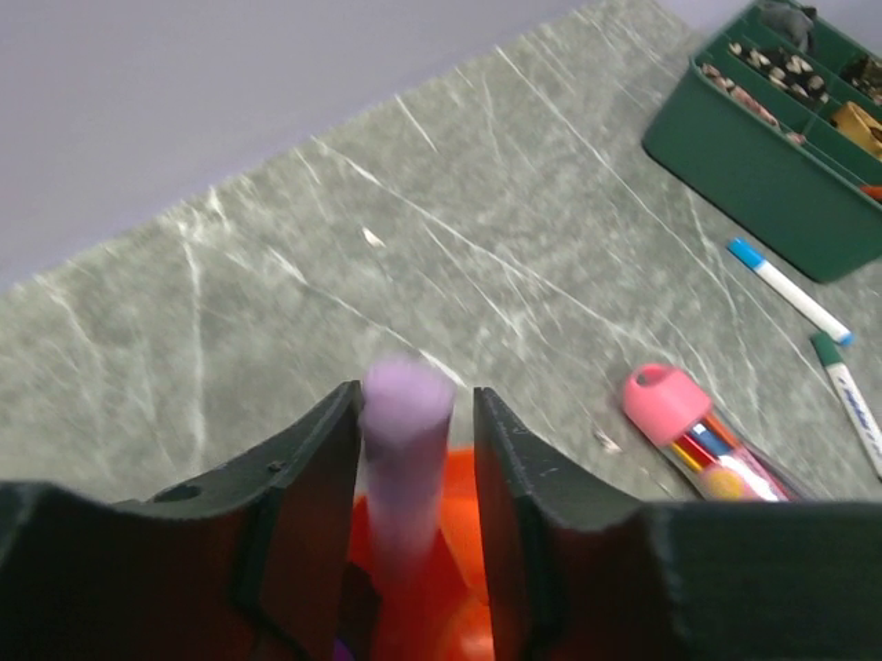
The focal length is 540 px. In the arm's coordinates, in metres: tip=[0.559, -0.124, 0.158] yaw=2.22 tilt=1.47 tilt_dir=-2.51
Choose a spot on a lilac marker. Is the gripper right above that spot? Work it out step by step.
Lilac marker: at (408, 395)
Where the gripper would land: (417, 397)
Error right in the image ~ -0.005 m
Error up in the image ~ -0.006 m
Image right, in the arm's axes = (cos(yaw), sin(yaw)) = (cos(2.22), sin(2.22)) = (-0.605, 0.797)
Image up, in the arm's axes = (-sin(yaw), cos(yaw)) = (-0.797, -0.605)
Move = error right * image right + error up * image up = -0.005 * (-0.605, 0.797) + (-0.006) * (-0.797, -0.605) = (0.008, 0.000) m
New position = tip + move = (0.559, -0.124) + (0.008, 0.000) = (0.567, -0.124) m
Length of the move = sqrt(0.008**2 + 0.000**2) = 0.008 m
Lined up (within 0.02 m)? 0.008 < 0.02, so yes
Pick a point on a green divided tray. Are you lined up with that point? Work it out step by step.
Green divided tray: at (794, 196)
Where the gripper would land: (417, 397)
Error right in the image ~ 0.328 m
Error up in the image ~ 0.276 m
Image right, in the arm's axes = (cos(yaw), sin(yaw)) = (cos(2.22), sin(2.22)) = (-0.605, 0.797)
Image up, in the arm's axes = (-sin(yaw), cos(yaw)) = (-0.797, -0.605)
Move = error right * image right + error up * image up = 0.328 * (-0.605, 0.797) + 0.276 * (-0.797, -0.605) = (-0.418, 0.094) m
New position = tip + move = (0.559, -0.124) + (-0.418, 0.094) = (0.141, -0.030) m
Length of the move = sqrt((-0.418)**2 + 0.094**2) = 0.428 m
Lined up (within 0.02 m)? 0.428 >= 0.02, so no
